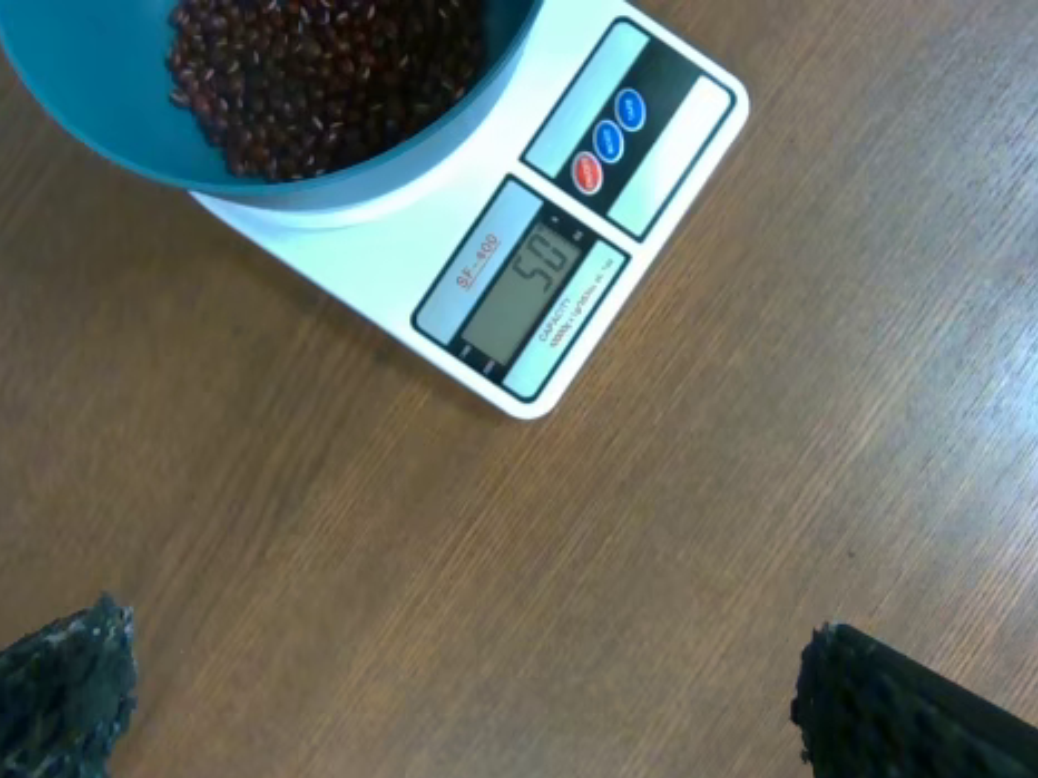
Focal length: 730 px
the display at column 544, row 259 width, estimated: 0.8 inches
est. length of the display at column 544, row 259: 2.0 inches
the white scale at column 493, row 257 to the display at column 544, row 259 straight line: 0.8 inches
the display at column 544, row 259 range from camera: 10.6 inches
